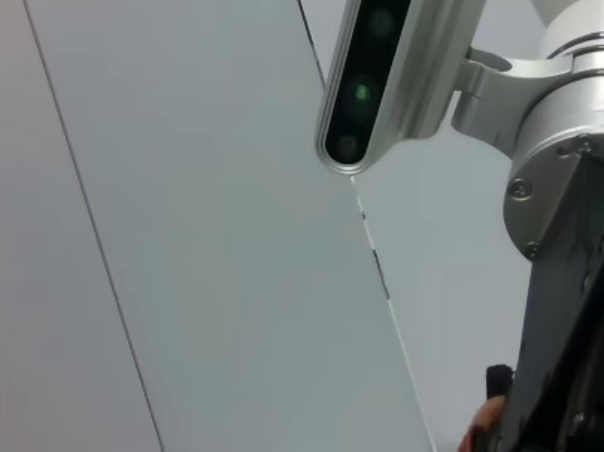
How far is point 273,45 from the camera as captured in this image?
877 mm

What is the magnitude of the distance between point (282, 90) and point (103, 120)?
10.91 inches

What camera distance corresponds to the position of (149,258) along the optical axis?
62.9 centimetres

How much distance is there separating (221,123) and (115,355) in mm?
257

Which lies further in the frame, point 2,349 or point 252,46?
point 252,46

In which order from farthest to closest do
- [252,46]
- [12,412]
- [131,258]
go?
[252,46] → [131,258] → [12,412]

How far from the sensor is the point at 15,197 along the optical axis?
532 mm

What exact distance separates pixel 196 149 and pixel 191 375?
184 mm

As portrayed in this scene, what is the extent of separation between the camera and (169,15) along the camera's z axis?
0.731m

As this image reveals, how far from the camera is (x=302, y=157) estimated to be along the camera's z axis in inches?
34.24

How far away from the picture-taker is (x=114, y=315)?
58.2cm

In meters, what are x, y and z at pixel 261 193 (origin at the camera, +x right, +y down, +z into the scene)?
(-0.035, -0.029, 0.786)

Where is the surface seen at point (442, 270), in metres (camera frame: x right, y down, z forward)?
(0.139, 0.045, 0.926)

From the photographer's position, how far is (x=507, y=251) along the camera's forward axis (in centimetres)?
89.3

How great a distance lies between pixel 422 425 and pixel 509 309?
15.2 cm

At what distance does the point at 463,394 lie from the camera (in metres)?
0.926

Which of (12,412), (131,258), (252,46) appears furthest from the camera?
(252,46)

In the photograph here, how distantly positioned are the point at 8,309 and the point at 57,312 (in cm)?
3.8

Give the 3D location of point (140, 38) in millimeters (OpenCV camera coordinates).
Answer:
(-123, -144, 690)

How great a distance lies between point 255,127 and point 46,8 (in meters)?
0.248

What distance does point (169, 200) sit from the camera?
667mm

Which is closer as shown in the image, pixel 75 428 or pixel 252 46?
pixel 75 428
